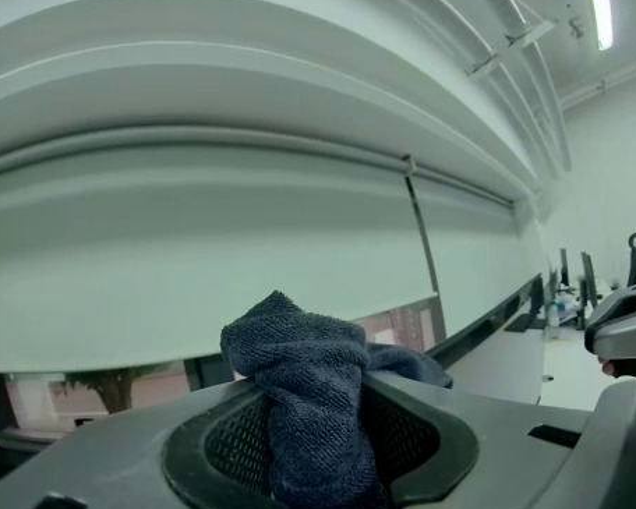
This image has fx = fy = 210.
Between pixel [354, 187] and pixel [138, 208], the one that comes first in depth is pixel [138, 208].
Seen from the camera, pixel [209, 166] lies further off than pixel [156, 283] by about 123mm.
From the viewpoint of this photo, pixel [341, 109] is 590mm away.
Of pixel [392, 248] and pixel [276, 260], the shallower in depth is pixel [276, 260].
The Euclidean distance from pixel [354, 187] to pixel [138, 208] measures 669mm.
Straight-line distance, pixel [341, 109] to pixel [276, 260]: 501mm.
